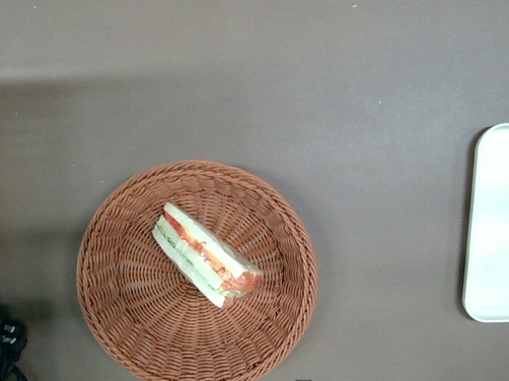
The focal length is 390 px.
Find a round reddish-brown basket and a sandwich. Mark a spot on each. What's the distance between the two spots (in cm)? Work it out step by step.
Round reddish-brown basket: at (114, 318), depth ≈ 51.2 cm
Sandwich: at (207, 256), depth ≈ 42.1 cm
Offset in the image plane ≈ 15.5 cm
Depth offset = 51.2 − 42.1 = 9.1 cm
Total distance = √(offset in the image plane² + depth offset²) = √(15.5² + 9.1²) = 18.0 cm
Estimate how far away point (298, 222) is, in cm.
47.1
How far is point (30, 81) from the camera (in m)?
0.50
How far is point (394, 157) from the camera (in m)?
0.52
